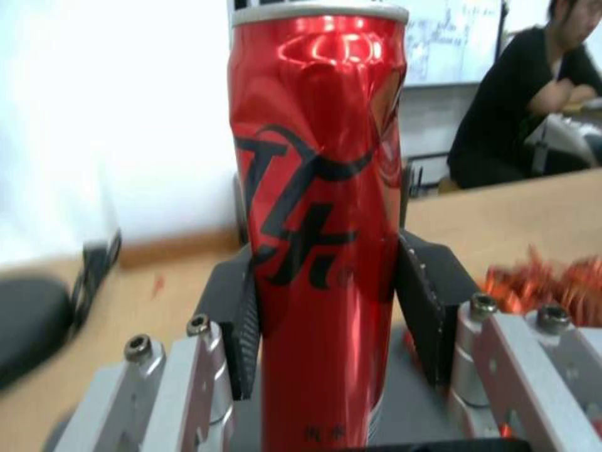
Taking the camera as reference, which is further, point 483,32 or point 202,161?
point 483,32

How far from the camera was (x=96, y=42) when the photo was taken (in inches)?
13.72

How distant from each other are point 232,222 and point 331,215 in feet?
1.18

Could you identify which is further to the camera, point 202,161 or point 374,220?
point 202,161

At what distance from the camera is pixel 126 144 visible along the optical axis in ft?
1.23

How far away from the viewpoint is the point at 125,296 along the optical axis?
32.4cm

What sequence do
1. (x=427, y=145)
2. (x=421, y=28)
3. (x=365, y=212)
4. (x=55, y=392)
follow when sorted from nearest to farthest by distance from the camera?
1. (x=365, y=212)
2. (x=55, y=392)
3. (x=421, y=28)
4. (x=427, y=145)

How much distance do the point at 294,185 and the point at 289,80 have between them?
0.066ft

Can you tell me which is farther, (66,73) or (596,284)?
(66,73)

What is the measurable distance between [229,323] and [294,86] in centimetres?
4.9

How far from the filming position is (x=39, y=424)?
207 mm

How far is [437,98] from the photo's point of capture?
8.679 ft

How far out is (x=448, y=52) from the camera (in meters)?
2.36

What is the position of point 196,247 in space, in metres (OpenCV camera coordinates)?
(-0.130, 0.018, 0.387)

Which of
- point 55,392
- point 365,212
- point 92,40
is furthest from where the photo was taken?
point 92,40

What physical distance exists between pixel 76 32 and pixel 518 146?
5.830 feet

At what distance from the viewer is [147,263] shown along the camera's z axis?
0.37 metres

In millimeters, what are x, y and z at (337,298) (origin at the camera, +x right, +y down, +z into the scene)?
(11, 15, 89)

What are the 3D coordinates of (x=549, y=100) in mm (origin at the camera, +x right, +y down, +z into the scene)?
(1090, -420, 1313)

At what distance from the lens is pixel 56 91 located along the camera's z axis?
13.81 inches

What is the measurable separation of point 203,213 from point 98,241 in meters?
0.14

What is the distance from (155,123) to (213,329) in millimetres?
352

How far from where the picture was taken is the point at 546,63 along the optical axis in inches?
53.78
